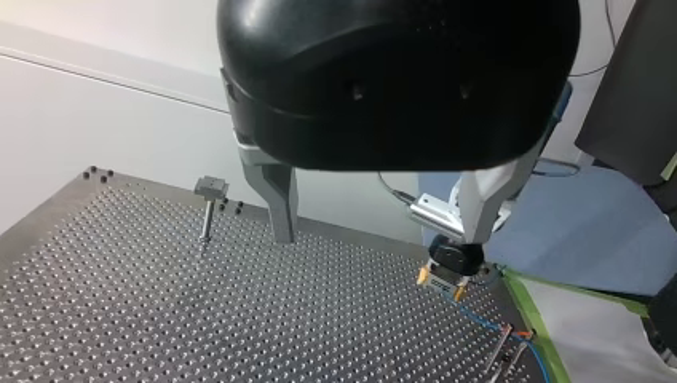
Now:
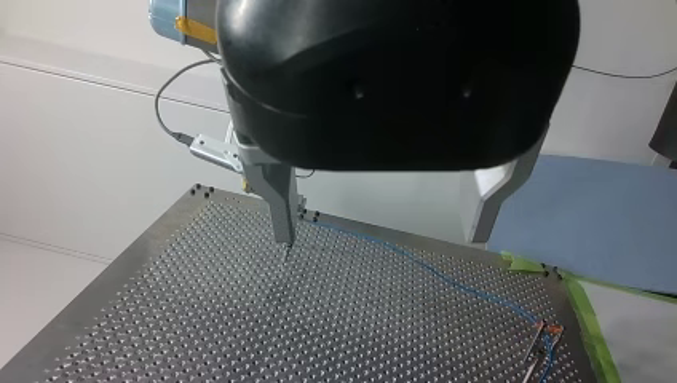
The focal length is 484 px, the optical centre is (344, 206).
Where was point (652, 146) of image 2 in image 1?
[577, 144]
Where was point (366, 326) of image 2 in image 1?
[300, 333]
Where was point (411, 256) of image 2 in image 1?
[347, 252]
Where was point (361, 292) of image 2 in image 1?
[293, 294]
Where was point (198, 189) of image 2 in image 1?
[94, 172]
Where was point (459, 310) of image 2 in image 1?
[402, 311]
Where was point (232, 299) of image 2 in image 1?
[132, 305]
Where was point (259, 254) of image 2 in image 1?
[168, 250]
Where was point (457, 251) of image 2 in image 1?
[395, 247]
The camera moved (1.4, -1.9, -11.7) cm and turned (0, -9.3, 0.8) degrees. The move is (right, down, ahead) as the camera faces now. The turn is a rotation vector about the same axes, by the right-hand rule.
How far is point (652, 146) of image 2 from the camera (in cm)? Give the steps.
Same point in image 1: (577, 144)
Lens distortion: small
With the camera's turn undone = (577, 144) rotated by (0, 9.3, -0.8) degrees = (682, 134)
Shift in x = 682 - 652 = 30 px
Pixels from centre = 682 - 344 = 338 px
Depth = (focal length * move right - pixels from centre * move ahead) / shift = (484 * 1.4 - 338 * (-11.7)) / 30 = (677.6 - (-3954.6)) / 30 = 4632.2 / 30 = 154.4 cm
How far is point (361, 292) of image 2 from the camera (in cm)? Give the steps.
Same point in image 1: (293, 294)
Lens distortion: small
With the camera's turn undone = (293, 294) rotated by (0, 9.3, -0.8) degrees = (373, 294)
Shift in x = 373 - 361 = 12 px
Pixels from centre = 373 - 344 = 29 px
Depth = (focal length * move right - pixels from centre * move ahead) / shift = (484 * 1.4 - 29 * (-11.7)) / 12 = (677.6 - (-339.3)) / 12 = 1016.9 / 12 = 84.7 cm
